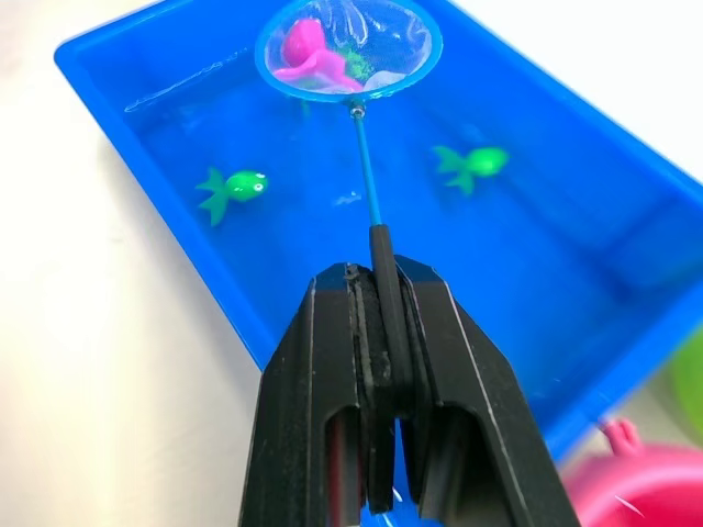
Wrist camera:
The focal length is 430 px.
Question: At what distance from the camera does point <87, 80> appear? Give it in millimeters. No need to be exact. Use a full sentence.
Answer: The estimated depth of point <87, 80> from the camera is 217 mm.

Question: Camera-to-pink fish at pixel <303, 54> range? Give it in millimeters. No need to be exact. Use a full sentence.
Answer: From the viewpoint of this photo, the pink fish at pixel <303, 54> is 180 mm away.

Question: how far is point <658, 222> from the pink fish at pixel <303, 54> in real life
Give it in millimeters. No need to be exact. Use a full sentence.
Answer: A string stretched from the pink fish at pixel <303, 54> to point <658, 222> would measure 168 mm.

